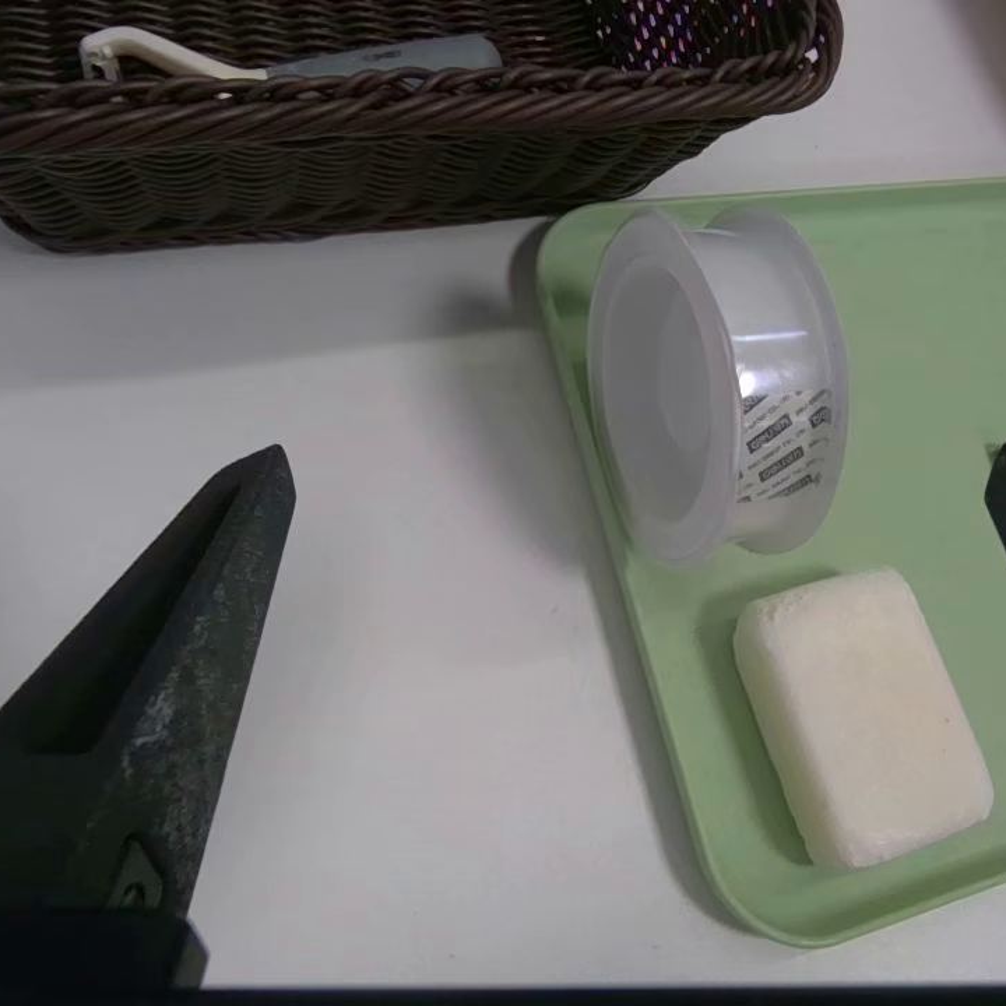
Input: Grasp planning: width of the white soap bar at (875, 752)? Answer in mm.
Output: Just about 63 millimetres.
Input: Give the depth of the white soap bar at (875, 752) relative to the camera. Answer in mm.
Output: 273 millimetres.
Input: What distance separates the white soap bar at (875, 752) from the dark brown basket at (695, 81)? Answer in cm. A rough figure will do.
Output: Approximately 21 centimetres.
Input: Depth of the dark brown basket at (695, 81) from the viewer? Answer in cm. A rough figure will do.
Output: Depth: 27 centimetres.
